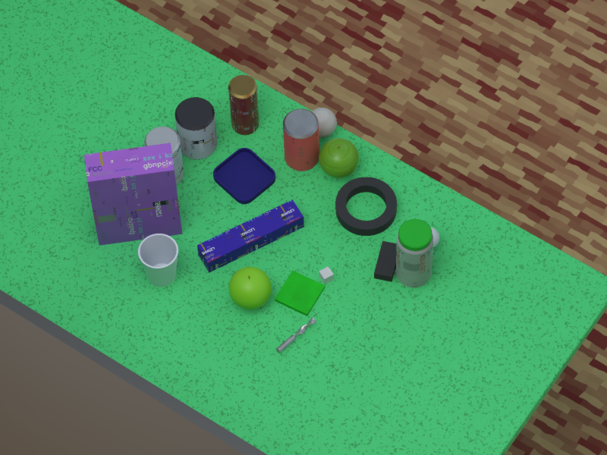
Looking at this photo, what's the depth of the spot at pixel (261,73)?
~5.48 m.
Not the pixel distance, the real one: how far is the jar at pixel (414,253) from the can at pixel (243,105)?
~0.46 m.
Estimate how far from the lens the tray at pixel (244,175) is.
~4.47 m.
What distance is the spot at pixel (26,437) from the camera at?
~4.31 m.
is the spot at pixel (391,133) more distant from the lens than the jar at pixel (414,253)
Yes.
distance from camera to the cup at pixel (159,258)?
~4.37 m.
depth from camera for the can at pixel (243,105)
~4.43 m.
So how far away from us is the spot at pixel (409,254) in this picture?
~4.24 m.
